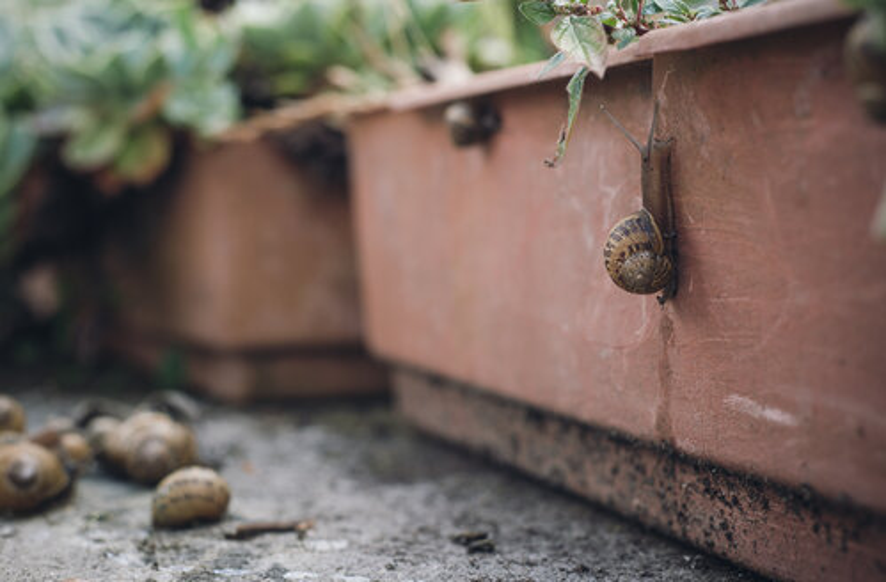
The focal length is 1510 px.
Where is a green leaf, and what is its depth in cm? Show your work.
Position in the image: (572, 114)
Edges: (554, 165), (583, 68)
Apparent span = √((583 − 554)² + (165 − 68)²) = 101 px
Real span ≈ 3.9 cm
Distance = focal length × real span ÷ apparent span = 1510 × 3.9 ÷ 101 = 58.3 cm
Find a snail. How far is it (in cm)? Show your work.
Position in the image: (645, 226)
Edges: (641, 293), (656, 103)
Apparent span = √((656 − 641)² + (293 − 103)²) = 191 px
Real span ≈ 7.2 cm
Distance = focal length × real span ÷ apparent span = 1510 × 7.2 ÷ 191 = 56.9 cm
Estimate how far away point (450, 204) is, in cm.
76.2
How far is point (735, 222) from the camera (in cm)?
55.0
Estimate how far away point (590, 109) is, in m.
0.63
